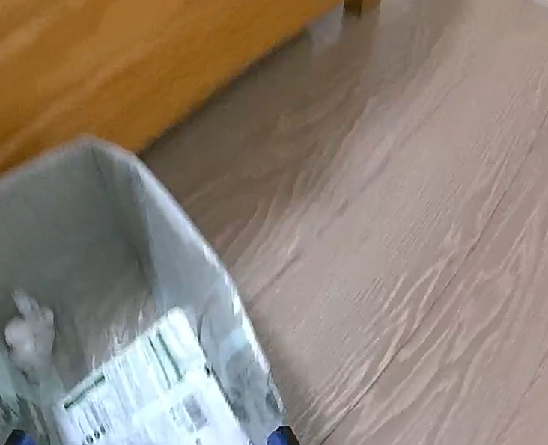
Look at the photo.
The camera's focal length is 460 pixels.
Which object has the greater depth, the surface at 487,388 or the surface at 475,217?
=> The surface at 475,217
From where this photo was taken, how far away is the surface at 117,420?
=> 330 millimetres
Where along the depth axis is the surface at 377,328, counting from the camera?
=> 449 millimetres
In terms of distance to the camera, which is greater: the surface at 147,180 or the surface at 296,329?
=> The surface at 296,329
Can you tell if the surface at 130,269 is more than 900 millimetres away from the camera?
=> No
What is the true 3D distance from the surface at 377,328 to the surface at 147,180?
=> 276 millimetres
